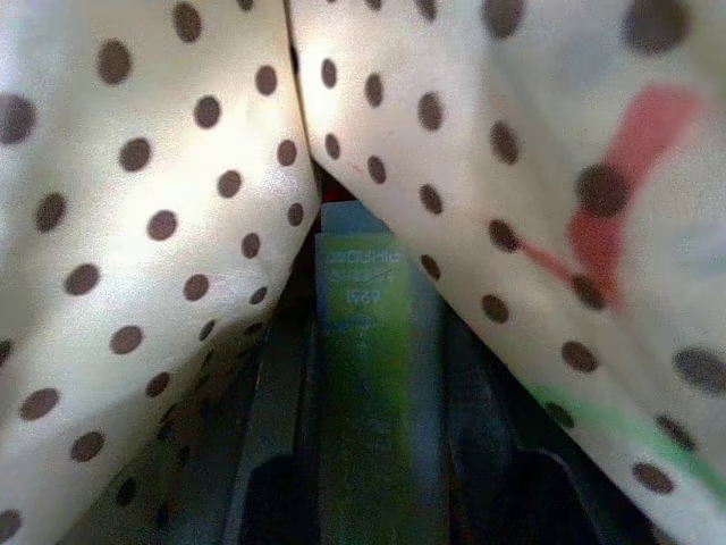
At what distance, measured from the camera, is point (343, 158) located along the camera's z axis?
0.08 m

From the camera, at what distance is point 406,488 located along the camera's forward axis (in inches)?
3.20

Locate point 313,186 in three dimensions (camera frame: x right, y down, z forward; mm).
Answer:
(-8, -16, 83)

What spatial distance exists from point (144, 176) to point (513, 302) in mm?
55

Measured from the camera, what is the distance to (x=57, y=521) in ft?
0.22

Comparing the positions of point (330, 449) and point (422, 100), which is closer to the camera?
point (422, 100)

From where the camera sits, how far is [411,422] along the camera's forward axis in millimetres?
81

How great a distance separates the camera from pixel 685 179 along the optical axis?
0.06 m

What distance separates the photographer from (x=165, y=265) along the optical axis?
0.07 meters

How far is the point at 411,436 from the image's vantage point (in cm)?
8.1

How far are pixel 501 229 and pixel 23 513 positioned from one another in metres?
0.08

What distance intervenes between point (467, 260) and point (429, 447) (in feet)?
0.12

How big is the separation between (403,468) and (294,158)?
0.06 meters

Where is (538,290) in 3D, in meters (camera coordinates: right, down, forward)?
(0.026, 0.003, 0.065)

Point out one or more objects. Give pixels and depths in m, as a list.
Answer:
- green marker [363,342]: 0.082 m

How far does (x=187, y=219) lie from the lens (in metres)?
0.07
